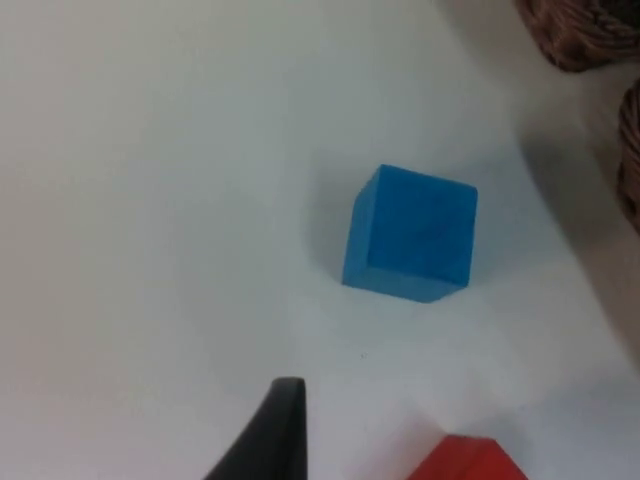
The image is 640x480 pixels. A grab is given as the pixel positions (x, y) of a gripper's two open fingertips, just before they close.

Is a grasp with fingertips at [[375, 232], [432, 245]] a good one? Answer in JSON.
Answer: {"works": false, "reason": "too_narrow"}

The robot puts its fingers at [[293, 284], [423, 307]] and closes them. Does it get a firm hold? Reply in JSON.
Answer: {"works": false, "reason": "finger_hits_object"}

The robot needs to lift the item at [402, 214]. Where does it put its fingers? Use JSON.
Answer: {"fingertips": [[324, 222], [481, 254]]}

